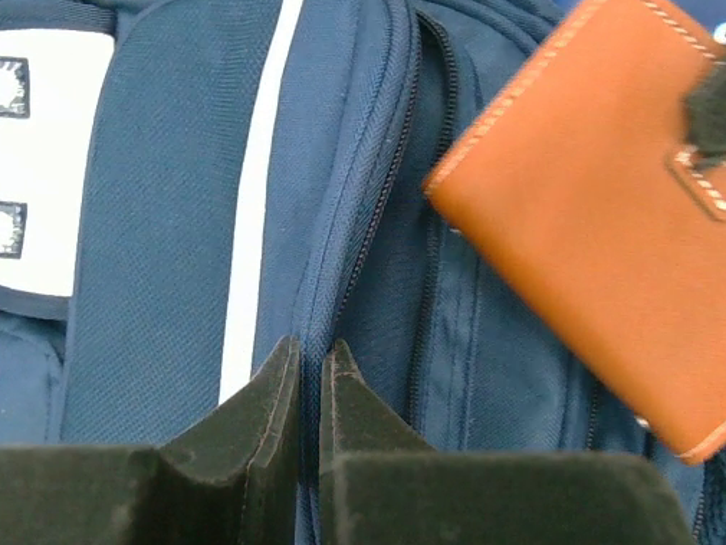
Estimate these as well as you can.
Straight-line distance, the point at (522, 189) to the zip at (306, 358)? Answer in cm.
7.3 centimetres

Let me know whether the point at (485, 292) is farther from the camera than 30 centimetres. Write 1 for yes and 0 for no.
0

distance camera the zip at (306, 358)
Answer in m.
0.129 metres

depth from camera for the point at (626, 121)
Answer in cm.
14.1 centimetres

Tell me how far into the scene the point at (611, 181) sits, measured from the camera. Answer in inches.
5.7 inches

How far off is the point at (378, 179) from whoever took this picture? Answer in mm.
140 millimetres

